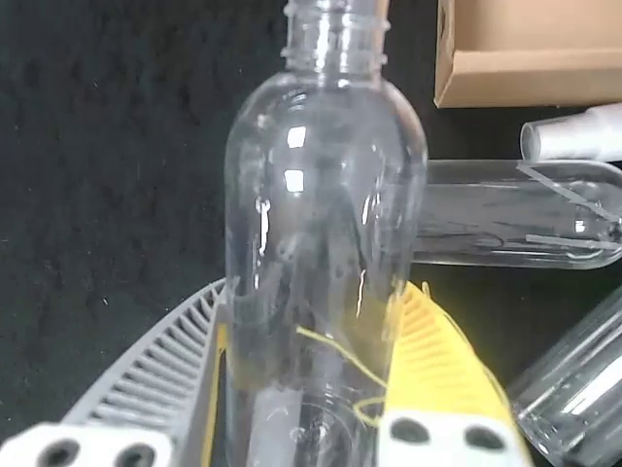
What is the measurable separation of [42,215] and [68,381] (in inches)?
3.63

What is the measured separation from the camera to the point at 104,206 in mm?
237

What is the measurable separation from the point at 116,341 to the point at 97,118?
0.392 feet

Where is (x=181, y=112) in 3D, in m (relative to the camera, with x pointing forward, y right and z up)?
(0.228, -0.061, 0.060)

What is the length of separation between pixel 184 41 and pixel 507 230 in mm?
179

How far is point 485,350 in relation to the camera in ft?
0.644

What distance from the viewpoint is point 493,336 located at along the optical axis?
0.643 feet

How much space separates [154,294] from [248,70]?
12.4 centimetres

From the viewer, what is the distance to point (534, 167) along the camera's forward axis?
17.8cm

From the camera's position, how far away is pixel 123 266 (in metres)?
0.234

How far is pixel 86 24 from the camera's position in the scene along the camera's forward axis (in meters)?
0.241

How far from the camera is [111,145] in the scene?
0.236 m

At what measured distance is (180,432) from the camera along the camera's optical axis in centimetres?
7.8

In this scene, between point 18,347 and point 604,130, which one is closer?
point 604,130

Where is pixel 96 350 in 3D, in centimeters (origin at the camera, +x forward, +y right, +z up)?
(23.8, -10.8, -6.6)

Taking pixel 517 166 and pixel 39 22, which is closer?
pixel 517 166

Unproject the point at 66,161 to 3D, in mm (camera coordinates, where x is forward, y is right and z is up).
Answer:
(242, -127, 37)

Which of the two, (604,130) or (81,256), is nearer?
(604,130)

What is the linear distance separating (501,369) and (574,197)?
8.0 centimetres

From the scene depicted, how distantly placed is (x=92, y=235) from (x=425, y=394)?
0.205 meters

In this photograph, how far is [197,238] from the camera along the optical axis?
8.86 inches
